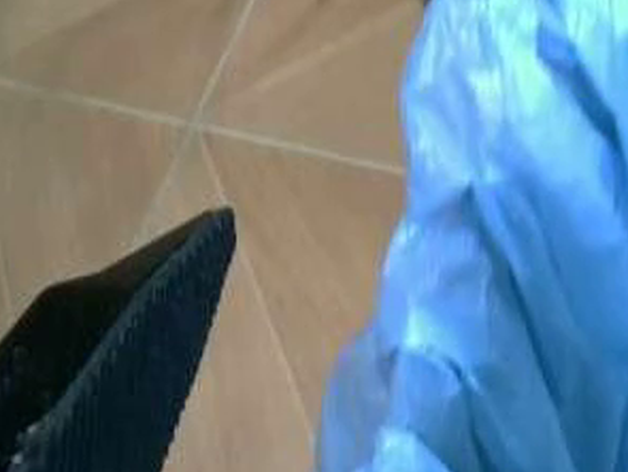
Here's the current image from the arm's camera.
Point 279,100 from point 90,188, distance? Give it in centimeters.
14.3 centimeters.
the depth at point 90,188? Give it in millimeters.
539 millimeters.
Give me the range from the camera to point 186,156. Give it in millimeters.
533 millimeters.
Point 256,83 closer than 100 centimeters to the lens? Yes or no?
Yes.
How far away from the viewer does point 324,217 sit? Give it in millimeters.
480 millimeters.
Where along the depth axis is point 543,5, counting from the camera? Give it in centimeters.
15.3 centimeters.
